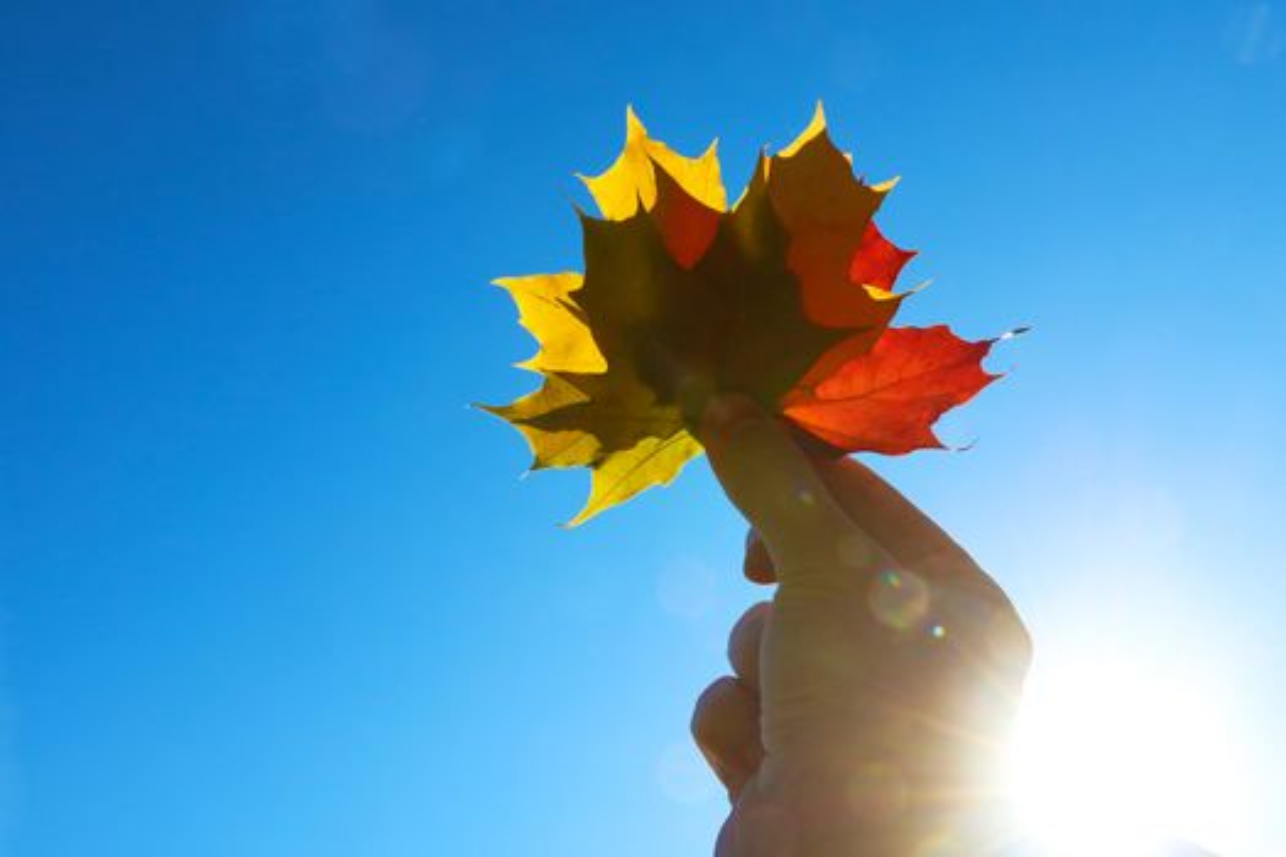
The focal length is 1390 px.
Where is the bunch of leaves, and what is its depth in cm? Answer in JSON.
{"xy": [726, 317], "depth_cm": 46.5}
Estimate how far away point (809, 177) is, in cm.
46.4
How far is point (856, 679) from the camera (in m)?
0.407
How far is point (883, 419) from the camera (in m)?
0.504
